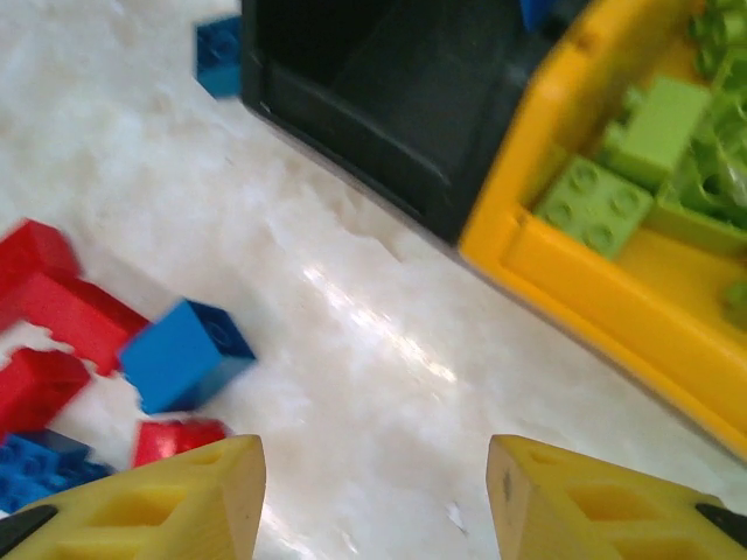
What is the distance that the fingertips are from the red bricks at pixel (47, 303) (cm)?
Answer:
roughly 18.9 centimeters
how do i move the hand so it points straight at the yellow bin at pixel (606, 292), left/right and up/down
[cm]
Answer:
Shift it 7.1 centimeters right and 0.9 centimeters up.
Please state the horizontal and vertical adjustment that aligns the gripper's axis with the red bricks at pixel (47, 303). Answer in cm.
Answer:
It's 14.9 centimeters left and 2.5 centimeters down.
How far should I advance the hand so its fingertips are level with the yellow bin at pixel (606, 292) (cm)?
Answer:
About 5.7 centimeters.
